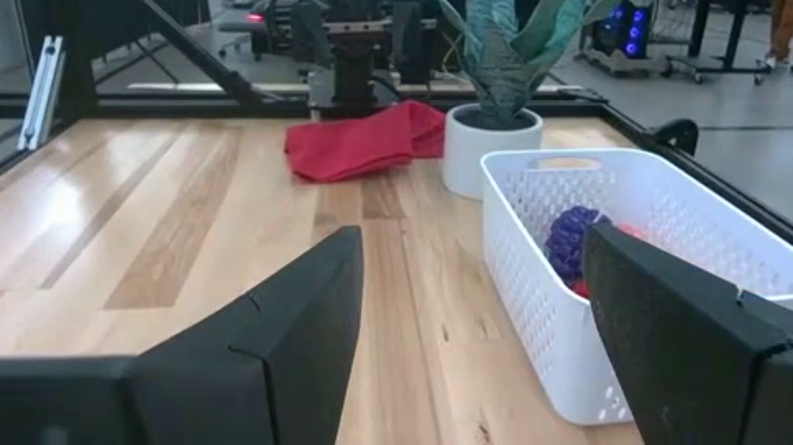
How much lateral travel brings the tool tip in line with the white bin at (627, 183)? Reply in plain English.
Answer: Roughly 156 millimeters to the right for the white bin at (627, 183).
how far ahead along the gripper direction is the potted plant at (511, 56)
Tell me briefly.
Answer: Looks like 377 millimeters.
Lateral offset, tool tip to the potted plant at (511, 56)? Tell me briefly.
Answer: Around 66 millimeters to the right.
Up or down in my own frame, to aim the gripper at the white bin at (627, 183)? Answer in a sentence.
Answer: In the end effector's frame, pointing straight at the white bin at (627, 183) requires the gripper to move down.
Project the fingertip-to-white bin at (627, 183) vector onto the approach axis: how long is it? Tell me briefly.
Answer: Something like 302 millimeters.
